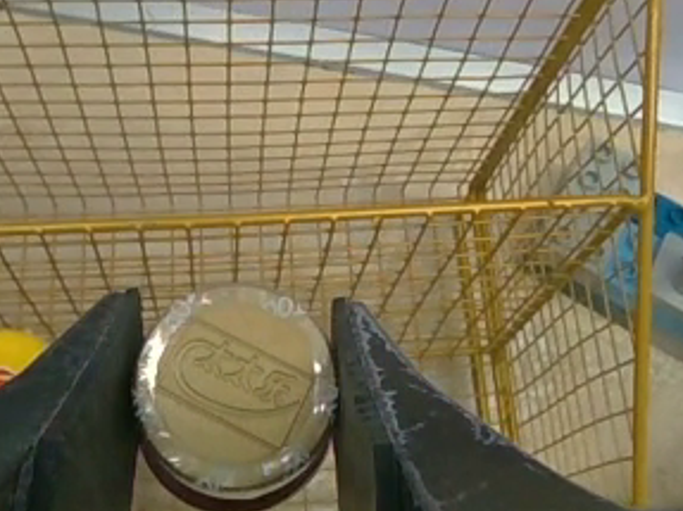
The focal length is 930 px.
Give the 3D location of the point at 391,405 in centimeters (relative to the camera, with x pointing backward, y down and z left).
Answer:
(-10.1, 1.6, -0.5)

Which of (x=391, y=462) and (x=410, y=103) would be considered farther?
(x=410, y=103)

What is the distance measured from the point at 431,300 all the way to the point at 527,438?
0.075 m

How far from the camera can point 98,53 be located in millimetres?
485

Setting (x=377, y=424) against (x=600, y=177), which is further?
(x=600, y=177)

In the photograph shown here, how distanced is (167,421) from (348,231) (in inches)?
13.39

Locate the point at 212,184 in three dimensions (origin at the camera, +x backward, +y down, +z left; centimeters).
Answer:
(-46.9, -3.7, 6.6)

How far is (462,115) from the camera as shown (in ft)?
1.628

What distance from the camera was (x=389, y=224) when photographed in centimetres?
46.4

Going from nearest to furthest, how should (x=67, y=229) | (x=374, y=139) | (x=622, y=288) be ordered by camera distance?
(x=67, y=229) < (x=622, y=288) < (x=374, y=139)

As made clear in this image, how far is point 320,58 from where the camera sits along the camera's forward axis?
0.495 metres

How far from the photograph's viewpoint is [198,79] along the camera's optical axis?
0.484 meters

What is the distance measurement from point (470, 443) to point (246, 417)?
0.042 meters

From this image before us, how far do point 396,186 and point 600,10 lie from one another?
0.661 feet

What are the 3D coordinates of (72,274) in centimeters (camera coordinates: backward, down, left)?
(-44.1, 0.9, 12.9)

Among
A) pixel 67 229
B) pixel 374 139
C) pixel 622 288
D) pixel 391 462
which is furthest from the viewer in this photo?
pixel 374 139

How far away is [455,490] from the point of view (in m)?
0.079

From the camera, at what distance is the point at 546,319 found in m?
0.454

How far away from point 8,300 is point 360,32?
0.230 meters

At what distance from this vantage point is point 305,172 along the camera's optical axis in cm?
47.4

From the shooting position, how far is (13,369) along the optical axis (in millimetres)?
202

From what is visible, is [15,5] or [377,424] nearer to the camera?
[377,424]

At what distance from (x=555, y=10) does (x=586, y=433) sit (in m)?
0.209
